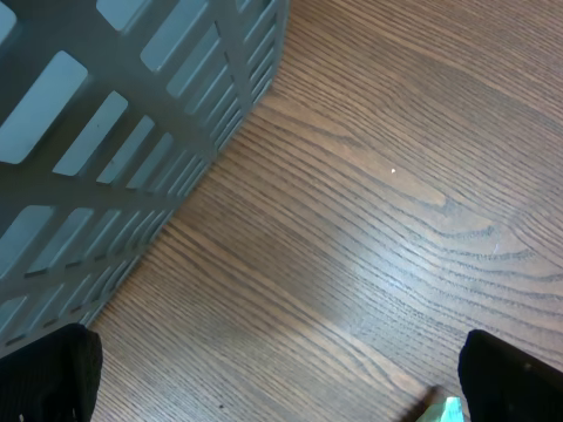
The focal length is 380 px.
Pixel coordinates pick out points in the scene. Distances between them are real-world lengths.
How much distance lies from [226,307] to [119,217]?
4.82 inches

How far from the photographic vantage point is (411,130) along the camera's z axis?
28.3 cm

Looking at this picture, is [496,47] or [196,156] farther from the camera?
[496,47]

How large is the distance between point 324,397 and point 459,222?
16.0 cm

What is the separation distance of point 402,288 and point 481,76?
0.17m

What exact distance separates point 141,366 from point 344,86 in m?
0.26

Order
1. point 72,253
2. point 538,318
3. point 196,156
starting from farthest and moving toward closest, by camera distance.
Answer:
1. point 538,318
2. point 196,156
3. point 72,253

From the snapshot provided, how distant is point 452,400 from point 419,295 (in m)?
0.07

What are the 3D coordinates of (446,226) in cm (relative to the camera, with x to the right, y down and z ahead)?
(11.9, 1.1, 27.7)

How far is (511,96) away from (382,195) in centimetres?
12.1

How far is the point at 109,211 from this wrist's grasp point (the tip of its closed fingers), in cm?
11.2

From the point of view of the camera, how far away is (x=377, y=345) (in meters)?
0.27

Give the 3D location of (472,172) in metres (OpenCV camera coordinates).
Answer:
(0.139, -0.028, 0.279)

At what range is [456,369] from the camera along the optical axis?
0.889ft

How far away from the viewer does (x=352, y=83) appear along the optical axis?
11.29 inches

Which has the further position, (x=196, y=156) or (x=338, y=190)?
(x=338, y=190)

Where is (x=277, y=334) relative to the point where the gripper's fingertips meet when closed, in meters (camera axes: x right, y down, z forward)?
(-0.001, 0.056, 0.183)

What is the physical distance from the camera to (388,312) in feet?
0.90

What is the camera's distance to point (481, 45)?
286 millimetres

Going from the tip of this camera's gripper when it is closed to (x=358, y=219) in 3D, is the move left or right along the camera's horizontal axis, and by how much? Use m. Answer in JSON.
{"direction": "right", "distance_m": 0.058}

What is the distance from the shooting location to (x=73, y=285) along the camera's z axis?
7.44 inches

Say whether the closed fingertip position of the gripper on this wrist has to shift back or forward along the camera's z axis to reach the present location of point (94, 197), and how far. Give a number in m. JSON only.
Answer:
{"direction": "forward", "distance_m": 0.053}

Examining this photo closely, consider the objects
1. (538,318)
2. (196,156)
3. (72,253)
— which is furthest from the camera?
(538,318)

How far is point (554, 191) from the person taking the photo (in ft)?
0.91

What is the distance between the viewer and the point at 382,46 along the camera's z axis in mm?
288

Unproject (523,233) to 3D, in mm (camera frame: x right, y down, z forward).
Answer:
(175, 16, 275)
